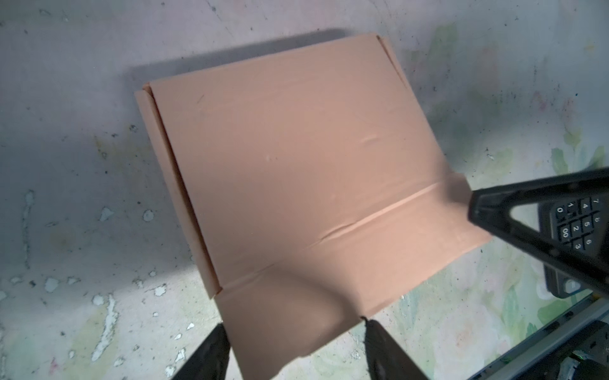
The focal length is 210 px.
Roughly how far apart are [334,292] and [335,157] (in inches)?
2.68

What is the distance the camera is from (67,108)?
4.95 inches

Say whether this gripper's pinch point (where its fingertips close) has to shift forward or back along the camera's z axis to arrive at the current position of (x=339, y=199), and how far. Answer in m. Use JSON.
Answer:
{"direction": "forward", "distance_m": 0.022}

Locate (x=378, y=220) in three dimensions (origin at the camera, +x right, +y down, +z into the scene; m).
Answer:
(0.044, 0.009, 0.117)

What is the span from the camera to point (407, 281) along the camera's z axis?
112 mm

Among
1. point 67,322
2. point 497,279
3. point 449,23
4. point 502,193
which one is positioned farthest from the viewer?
point 497,279

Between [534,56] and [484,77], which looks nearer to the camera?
[484,77]

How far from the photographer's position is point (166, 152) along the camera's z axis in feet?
0.355

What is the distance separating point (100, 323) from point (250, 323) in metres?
0.114

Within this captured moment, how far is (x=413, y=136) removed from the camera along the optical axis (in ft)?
0.439

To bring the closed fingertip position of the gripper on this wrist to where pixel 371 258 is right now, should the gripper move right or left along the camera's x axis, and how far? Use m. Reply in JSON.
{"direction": "right", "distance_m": 0.039}

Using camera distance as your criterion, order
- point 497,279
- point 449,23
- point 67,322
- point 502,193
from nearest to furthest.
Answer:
point 502,193, point 67,322, point 449,23, point 497,279

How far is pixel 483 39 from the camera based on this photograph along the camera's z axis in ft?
0.734

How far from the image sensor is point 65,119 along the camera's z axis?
12.6cm

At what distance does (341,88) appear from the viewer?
0.133 metres

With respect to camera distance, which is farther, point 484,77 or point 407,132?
point 484,77

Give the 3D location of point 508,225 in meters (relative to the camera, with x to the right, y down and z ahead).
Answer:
(0.110, 0.011, 0.110)

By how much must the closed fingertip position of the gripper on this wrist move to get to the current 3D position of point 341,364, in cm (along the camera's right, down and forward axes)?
(3.8, 8.3, 9.3)

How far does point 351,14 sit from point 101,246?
9.60 inches

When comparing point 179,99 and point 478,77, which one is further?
point 478,77

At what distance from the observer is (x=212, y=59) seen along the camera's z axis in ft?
0.483

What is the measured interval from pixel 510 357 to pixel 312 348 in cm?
32.1

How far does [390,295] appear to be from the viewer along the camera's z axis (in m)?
0.109

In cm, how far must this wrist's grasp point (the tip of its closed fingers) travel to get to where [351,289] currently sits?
3.2

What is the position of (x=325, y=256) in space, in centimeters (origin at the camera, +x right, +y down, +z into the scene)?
(1.4, 2.6, 11.0)

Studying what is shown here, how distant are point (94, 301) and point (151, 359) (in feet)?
0.169

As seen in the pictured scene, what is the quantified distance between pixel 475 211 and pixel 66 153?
0.769 feet
